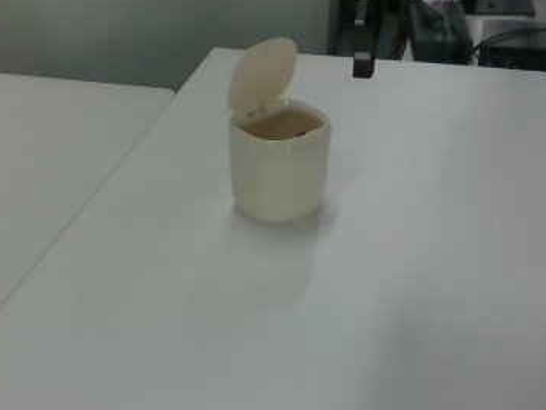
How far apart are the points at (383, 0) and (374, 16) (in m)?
0.018
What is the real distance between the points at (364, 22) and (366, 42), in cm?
4.9
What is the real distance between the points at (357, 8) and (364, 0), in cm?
1.4
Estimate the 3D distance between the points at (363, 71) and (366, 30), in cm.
8.5
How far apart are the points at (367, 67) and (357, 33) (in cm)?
7.2
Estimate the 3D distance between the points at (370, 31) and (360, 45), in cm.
4.2
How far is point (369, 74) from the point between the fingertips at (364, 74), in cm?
1.0
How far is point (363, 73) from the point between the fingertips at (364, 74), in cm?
1.6
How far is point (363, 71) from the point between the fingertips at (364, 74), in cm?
1.8
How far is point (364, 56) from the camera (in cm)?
104.5
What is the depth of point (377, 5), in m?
0.995
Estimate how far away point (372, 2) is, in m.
0.973
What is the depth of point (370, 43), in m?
1.002
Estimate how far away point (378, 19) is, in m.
1.007
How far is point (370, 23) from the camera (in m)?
0.967
